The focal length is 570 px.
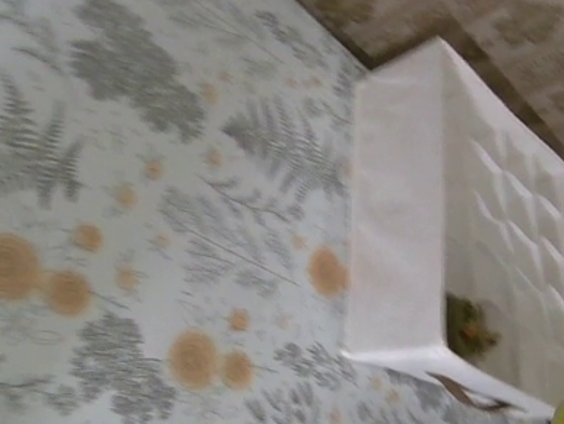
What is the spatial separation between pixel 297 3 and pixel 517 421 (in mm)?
582

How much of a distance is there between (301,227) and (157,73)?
7.39 inches

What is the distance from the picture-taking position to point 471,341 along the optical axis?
1.643 feet

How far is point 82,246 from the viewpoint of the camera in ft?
1.206

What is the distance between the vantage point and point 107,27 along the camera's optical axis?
424 millimetres

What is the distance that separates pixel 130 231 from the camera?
1.299 ft

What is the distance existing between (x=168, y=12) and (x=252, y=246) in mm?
207

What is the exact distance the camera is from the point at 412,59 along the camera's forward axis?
600 millimetres

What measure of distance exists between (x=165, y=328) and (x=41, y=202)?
0.121 metres

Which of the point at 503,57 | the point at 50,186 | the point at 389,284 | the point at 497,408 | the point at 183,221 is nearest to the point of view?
the point at 50,186

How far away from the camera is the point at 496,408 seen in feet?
1.968

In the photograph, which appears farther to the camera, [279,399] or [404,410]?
[404,410]

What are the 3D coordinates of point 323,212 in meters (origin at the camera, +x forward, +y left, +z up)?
(0.554, -0.040, -0.001)

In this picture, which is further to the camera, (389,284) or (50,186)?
(389,284)

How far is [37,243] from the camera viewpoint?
0.346 m

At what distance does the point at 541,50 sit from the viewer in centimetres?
65.8

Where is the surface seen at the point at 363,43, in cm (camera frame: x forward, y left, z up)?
(68.4, -9.5, 20.0)

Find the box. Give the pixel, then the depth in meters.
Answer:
[408, 224], 0.519 meters
